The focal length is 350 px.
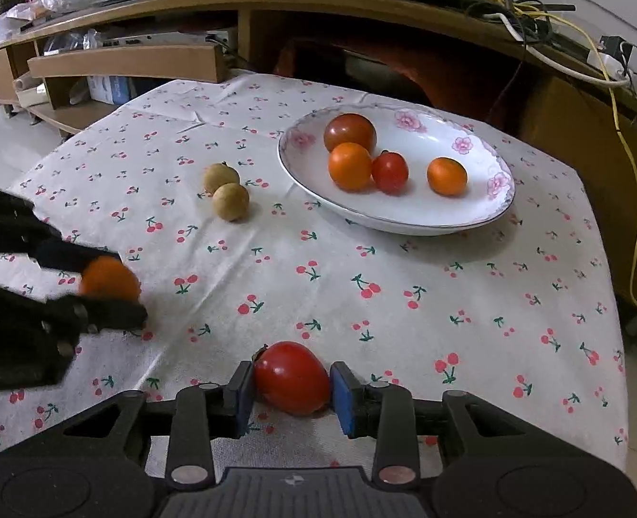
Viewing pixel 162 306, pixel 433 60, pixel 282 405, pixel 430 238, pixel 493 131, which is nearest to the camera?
pixel 282 405

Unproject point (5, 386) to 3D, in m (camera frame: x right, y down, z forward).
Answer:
(-0.110, 0.043, 0.082)

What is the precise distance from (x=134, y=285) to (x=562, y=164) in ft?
1.491

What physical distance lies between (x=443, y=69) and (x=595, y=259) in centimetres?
33.4

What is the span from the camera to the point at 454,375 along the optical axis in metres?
0.168

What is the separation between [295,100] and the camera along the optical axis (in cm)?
39.4

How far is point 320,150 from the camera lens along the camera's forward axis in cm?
29.0

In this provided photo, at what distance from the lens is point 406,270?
21.8 centimetres

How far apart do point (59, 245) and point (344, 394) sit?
0.160m

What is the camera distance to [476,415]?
76mm

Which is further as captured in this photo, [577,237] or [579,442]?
[577,237]

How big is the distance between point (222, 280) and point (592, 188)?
455mm

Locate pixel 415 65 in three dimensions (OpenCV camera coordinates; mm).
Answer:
(133, -261, 413)

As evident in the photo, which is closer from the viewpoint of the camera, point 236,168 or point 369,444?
point 369,444

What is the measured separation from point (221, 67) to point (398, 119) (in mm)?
271

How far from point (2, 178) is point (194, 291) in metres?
1.091

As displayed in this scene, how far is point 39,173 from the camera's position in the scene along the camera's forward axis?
0.935 feet

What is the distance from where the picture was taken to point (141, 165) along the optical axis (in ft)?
0.963

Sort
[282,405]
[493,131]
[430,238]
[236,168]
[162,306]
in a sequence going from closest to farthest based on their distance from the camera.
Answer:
[282,405] → [162,306] → [430,238] → [236,168] → [493,131]

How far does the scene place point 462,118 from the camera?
38.1 cm

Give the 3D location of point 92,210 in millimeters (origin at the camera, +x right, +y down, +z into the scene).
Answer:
(-186, -44, 249)

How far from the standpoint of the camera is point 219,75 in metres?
0.433
